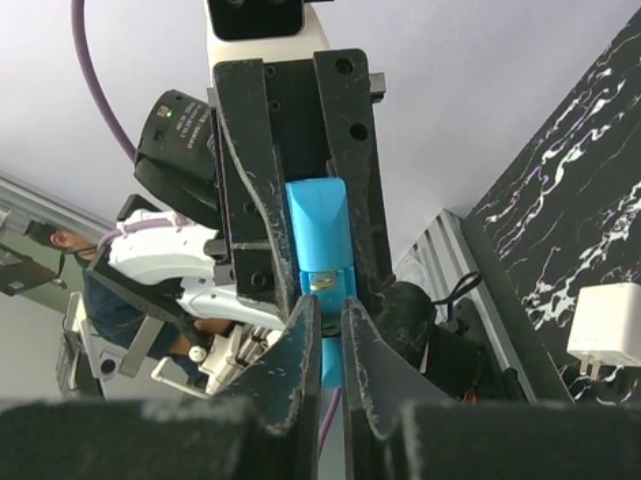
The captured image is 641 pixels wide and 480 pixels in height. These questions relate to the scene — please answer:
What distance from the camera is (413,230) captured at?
0.83 metres

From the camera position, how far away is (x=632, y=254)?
443 millimetres

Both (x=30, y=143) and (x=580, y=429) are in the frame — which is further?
(x=30, y=143)

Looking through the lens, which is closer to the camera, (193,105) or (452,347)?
(193,105)

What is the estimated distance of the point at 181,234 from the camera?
44.7 centimetres

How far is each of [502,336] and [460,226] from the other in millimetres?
247

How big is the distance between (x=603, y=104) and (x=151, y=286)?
1.703 ft

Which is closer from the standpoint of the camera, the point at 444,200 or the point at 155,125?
the point at 155,125

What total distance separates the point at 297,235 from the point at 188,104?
18.8 cm

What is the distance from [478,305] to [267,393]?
557 millimetres

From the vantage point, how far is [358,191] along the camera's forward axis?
188mm

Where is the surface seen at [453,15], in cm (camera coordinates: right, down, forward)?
(17.0, -28.5, 66.6)

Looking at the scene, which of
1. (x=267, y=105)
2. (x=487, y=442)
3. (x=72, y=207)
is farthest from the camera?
(x=72, y=207)

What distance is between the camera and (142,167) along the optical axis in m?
0.31

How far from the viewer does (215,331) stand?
2.155 ft

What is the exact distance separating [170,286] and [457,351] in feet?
0.96

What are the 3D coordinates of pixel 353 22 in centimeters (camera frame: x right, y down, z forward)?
(4.2, -27.7, 67.4)

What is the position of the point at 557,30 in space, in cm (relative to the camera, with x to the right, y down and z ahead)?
(30.6, -27.0, 67.1)

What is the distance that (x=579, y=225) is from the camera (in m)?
0.52

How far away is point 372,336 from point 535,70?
0.70 metres

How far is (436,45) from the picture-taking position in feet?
2.25

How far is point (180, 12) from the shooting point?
2.184 feet

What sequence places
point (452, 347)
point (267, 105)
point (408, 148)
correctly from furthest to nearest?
point (408, 148)
point (452, 347)
point (267, 105)
